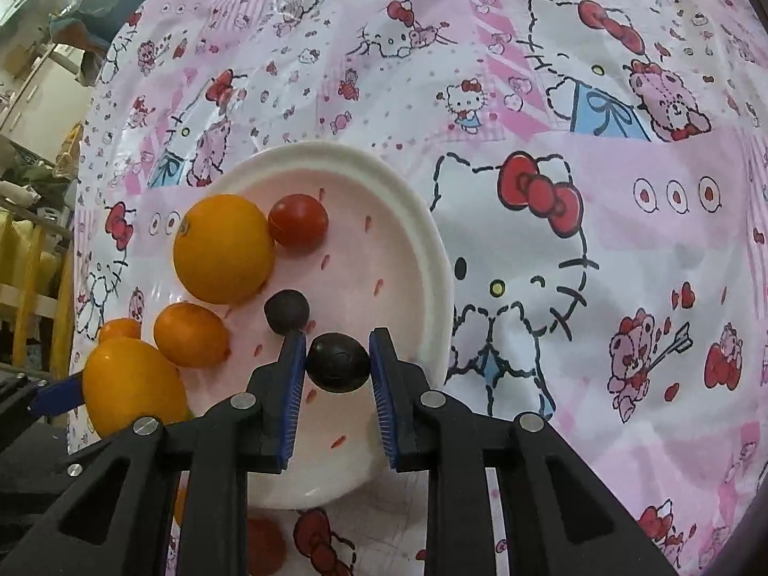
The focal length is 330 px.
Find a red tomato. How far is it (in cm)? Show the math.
Pixel: (297, 220)
Opposite edges: (268, 214), (326, 230)
Span in pixels = sqrt((326 - 268)^2 + (230 - 214)^2) = 60 px
Real span: about 3.3 cm
Distance = focal length * real span / span in pixels = 330 * 3.3 / 60 = 18.1 cm
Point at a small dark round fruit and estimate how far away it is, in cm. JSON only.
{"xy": [336, 361], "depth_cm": 11.7}
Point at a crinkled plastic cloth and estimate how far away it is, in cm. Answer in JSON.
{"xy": [563, 76], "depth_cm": 13.4}
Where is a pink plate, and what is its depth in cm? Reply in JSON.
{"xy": [380, 270], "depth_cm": 16.0}
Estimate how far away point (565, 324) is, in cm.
10.8
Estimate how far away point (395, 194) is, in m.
0.147
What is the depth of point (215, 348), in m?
0.175
